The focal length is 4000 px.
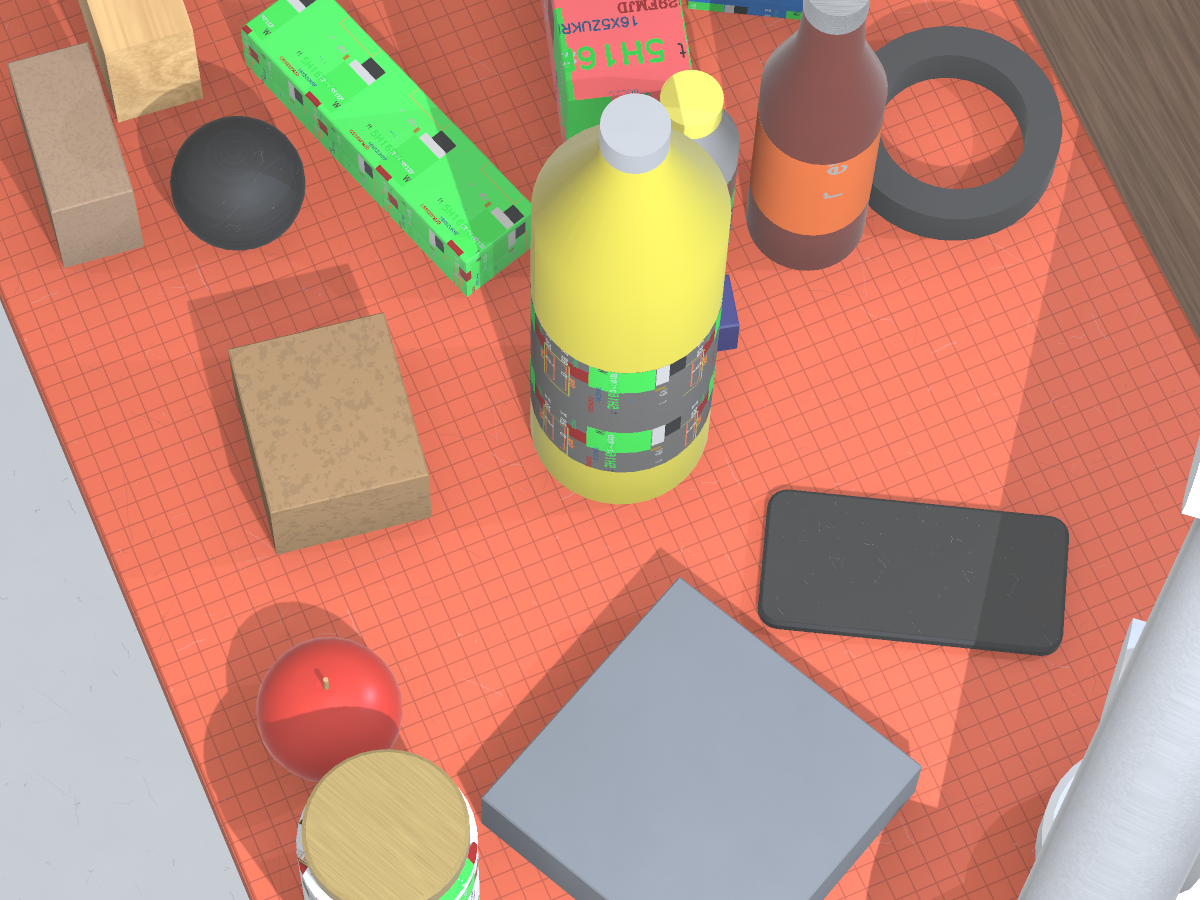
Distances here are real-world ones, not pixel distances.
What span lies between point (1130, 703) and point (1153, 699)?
1.4 cm

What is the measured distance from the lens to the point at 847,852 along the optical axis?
1.843m

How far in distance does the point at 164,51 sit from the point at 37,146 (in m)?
0.081

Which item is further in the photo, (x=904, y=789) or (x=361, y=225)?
(x=361, y=225)

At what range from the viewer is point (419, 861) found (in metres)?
1.754

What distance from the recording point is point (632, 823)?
184.6 cm

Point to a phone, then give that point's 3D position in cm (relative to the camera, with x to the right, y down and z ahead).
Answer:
(914, 572), at (15.2, 5.9, 193.2)

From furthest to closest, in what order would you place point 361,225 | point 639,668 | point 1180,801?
point 361,225 > point 639,668 > point 1180,801

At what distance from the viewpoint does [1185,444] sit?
197.0 cm

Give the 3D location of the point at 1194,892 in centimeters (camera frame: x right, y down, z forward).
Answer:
(27.4, 20.4, 184.3)

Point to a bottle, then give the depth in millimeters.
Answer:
(816, 138), 1875 millimeters

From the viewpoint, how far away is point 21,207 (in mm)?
2010

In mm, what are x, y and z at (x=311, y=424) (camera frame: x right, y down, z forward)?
(-137, -12, 1907)

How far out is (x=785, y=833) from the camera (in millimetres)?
1846

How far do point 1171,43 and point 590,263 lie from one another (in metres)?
0.748

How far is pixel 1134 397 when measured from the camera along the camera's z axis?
6.493ft

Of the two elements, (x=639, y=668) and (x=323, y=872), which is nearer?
(x=323, y=872)

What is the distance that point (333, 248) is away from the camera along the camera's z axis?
2.004m

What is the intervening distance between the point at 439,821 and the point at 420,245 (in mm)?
358
